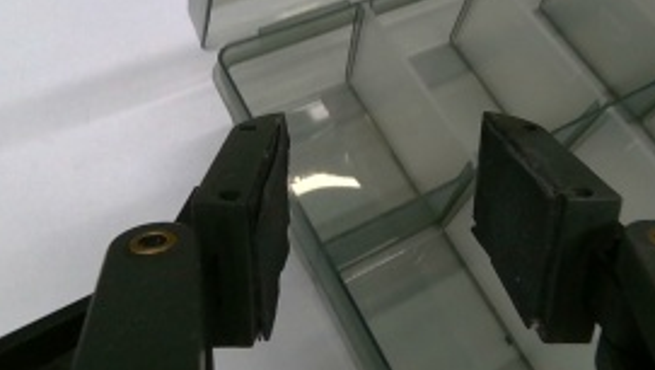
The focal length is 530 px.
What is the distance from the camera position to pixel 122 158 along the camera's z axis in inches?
7.04

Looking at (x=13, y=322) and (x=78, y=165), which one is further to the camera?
(x=78, y=165)

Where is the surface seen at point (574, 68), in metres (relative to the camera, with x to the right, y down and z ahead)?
(0.077, -0.036, 0.158)

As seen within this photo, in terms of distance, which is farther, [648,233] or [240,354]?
[240,354]

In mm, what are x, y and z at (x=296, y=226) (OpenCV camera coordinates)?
(-8, 10, 136)

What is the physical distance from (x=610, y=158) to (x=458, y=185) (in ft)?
0.180

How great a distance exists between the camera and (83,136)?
0.594 ft

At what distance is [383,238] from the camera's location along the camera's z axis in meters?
0.154

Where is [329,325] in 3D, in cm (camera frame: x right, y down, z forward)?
(0.1, 4.2, 16.1)

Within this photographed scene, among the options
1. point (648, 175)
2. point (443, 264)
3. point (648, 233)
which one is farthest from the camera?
point (443, 264)

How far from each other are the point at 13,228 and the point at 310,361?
0.328 feet

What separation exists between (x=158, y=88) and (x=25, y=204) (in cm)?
5.8

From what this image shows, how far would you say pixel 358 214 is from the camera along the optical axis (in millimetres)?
177

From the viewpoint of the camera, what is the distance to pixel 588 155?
0.165m

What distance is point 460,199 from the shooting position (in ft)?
0.506

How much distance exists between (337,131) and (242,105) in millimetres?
52

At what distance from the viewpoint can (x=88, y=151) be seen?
179 mm

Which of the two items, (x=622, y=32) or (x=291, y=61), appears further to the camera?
(x=622, y=32)

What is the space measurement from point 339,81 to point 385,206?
0.052 m

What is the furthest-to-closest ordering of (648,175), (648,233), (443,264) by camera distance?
(443,264), (648,175), (648,233)

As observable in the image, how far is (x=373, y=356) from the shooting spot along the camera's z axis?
11.9 centimetres

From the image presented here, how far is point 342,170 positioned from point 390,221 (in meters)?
0.045

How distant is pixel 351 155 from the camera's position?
0.185 meters
